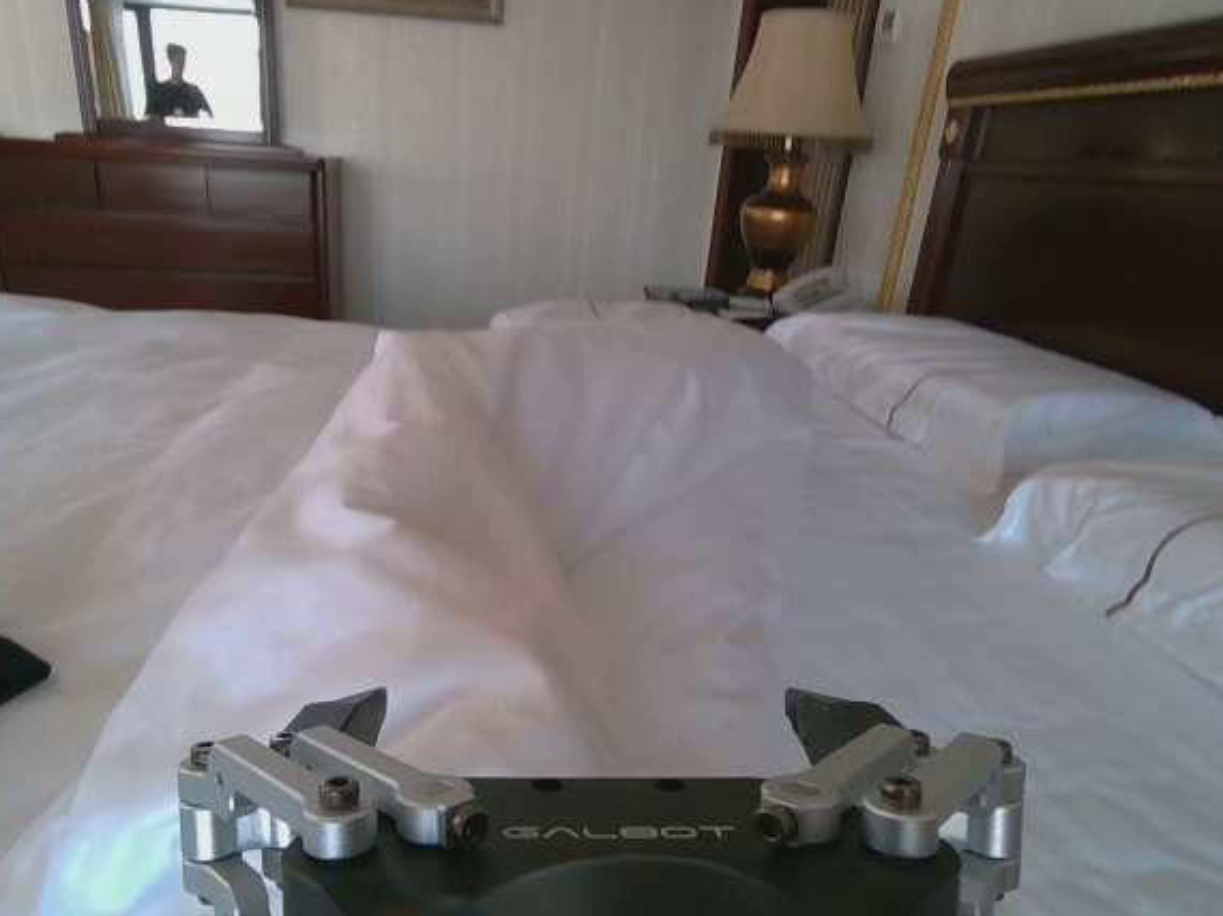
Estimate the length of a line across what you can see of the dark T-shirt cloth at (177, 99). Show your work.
Real span ≈ 20.2 cm
Edge pixels: (149, 99), (204, 99)
Apparent span = 204 − 149 = 55 px
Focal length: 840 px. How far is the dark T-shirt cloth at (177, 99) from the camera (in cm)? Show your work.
Depth = focal length × real span / apparent span = 840 × 20.2 / 55 = 308.5 cm
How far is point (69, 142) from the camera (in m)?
2.734
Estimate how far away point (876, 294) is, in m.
2.190
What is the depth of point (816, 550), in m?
0.881
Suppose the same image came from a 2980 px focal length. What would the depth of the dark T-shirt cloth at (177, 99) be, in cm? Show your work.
Depth = focal length × real span / apparent span = 2980 × 20.2 / 55 = 1094.5 cm
